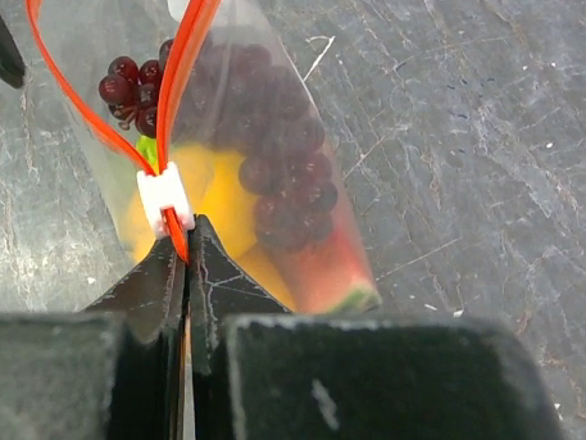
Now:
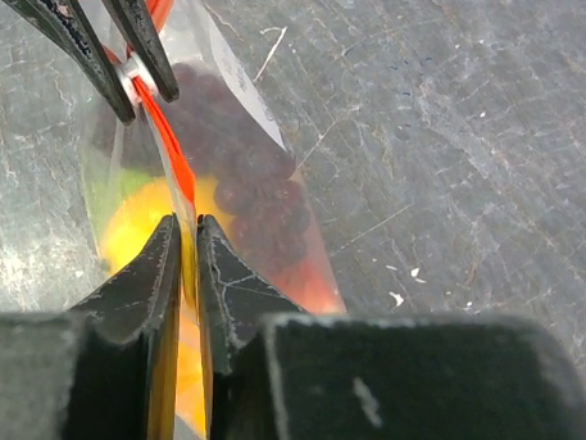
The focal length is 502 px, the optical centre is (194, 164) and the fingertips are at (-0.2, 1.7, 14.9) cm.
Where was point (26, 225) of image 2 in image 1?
[42, 224]
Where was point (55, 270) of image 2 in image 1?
[67, 273]
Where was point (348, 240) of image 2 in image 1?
[383, 272]
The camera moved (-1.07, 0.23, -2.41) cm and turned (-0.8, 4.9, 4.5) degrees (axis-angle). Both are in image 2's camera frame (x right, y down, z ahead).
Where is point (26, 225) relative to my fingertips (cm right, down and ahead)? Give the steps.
In image 1: (42, 224)
Lens distortion: small
With the camera's turn undone = (42, 224) rotated by (0.8, -4.9, -4.5) degrees = (-1, 232)
Parallax in x = -1 - 26 = -27 px
Pixels from centre = -1 - 194 = -195 px
Depth = (focal length * move right - pixels from centre * move ahead) / parallax = (502 * (-1.07) - (-195) * (-2.41)) / (-27) = (-537.14 - 469.95) / (-27) = -1007.09 / (-27) = 37.3 cm
Right of the camera = (x - centre x) * depth / focal length = (26 - 194) * 37.3 / 502 = -12.5 cm
Down from the camera = (y - centre y) * depth / focal length = (225 - 164) * 37.3 / 502 = 4.5 cm
Offset = (right, down, depth) - fingertips = (-12.5, 4.5, 37.3) - (-0.2, 1.7, 14.9) = (-12.3, 2.8, 22.4) cm
Would closing now pinch that exact spot? no
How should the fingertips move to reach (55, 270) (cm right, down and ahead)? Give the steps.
In image 1: (67, 273)
Lens distortion: small
With the camera's turn undone = (67, 273) rotated by (0.8, -4.9, -4.5) degrees = (30, 280)
Parallax in x = 30 - 55 = -25 px
Pixels from centre = 30 - 194 = -164 px
Depth = (focal length * move right - pixels from centre * move ahead) / parallax = (502 * (-1.07) - (-164) * (-2.41)) / (-25) = (-537.14 - 395.24) / (-25) = -932.38 / (-25) = 37.3 cm
Right of the camera = (x - centre x) * depth / focal length = (55 - 194) * 37.3 / 502 = -10.3 cm
Down from the camera = (y - centre y) * depth / focal length = (270 - 164) * 37.3 / 502 = 7.9 cm
Offset = (right, down, depth) - fingertips = (-10.3, 7.9, 37.3) - (-0.2, 1.7, 14.9) = (-10.1, 6.2, 22.4) cm
Would closing now pinch that exact spot? no
